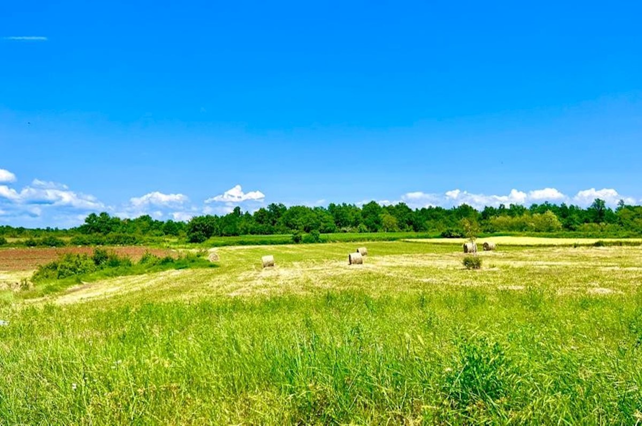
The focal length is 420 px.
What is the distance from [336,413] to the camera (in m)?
3.76

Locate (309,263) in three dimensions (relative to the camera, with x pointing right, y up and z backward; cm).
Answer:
(-122, -534, -4438)

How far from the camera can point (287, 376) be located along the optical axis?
4672 mm

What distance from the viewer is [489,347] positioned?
13.3ft

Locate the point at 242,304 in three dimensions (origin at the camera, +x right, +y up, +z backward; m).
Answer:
(-2.81, -3.27, -14.85)

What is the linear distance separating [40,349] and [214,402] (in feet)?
10.3

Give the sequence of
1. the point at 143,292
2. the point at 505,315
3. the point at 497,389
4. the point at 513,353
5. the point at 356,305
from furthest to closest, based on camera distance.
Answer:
the point at 143,292 > the point at 356,305 > the point at 505,315 > the point at 513,353 > the point at 497,389

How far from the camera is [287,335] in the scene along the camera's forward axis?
634 centimetres

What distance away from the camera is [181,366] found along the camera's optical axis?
17.3 feet

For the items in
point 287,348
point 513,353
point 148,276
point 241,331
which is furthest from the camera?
point 148,276

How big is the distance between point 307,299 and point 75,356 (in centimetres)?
1062

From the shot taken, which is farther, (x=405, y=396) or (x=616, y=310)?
(x=616, y=310)

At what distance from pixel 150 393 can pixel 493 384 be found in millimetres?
3485

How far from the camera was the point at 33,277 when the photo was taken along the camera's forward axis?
37688 millimetres

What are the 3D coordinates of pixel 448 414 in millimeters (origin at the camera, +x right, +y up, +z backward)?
(1056, -1670, -3459)

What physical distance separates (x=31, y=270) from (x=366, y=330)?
57450 mm

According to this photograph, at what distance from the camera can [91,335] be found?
9805mm

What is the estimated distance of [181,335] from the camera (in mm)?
8242

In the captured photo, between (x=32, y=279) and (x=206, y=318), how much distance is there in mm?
34068

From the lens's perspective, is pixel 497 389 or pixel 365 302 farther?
pixel 365 302

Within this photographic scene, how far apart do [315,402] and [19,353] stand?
4537mm

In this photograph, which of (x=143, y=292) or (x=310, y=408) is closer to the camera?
(x=310, y=408)

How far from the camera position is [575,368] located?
4.12 meters
